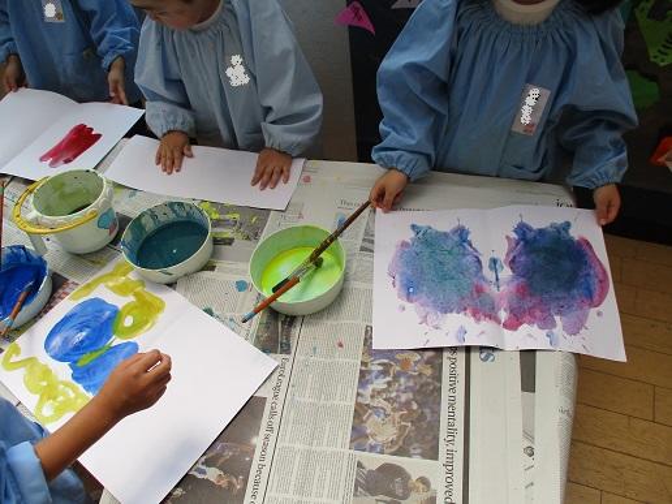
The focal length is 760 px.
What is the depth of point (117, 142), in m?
1.40
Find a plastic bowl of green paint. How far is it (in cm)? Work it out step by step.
Pixel: (288, 259)
Endpoints: (254, 252), (341, 287)
Apparent span = sqrt((341 - 254)^2 + (287 - 252)^2) = 94 px
Real span: about 14.1 cm
Distance from the camera = focal length * real span / apparent span = 760 * 14.1 / 94 = 114.0 cm
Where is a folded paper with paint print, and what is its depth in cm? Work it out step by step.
Pixel: (494, 281)
Endpoints: (377, 274), (611, 289)
Apparent span = sqrt((611 - 377)^2 + (289 - 274)^2) = 234 px
Real span: about 33.3 cm
Distance from the camera = focal length * real span / apparent span = 760 * 33.3 / 234 = 108.2 cm
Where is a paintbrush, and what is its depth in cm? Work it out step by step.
Pixel: (324, 244)
Endpoints: (272, 291), (370, 202)
Apparent span = sqrt((370 - 272)^2 + (291 - 202)^2) = 132 px
Real span: about 19.4 cm
Distance from the camera = focal length * real span / apparent span = 760 * 19.4 / 132 = 111.7 cm
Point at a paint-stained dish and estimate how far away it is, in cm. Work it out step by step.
Pixel: (69, 211)
Endpoints: (13, 212), (113, 211)
Apparent span = sqrt((113 - 13)^2 + (212 - 211)^2) = 100 px
Real span: about 15.7 cm
Distance from the camera = focal length * real span / apparent span = 760 * 15.7 / 100 = 119.3 cm
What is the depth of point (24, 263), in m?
1.19
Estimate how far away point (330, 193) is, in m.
1.25
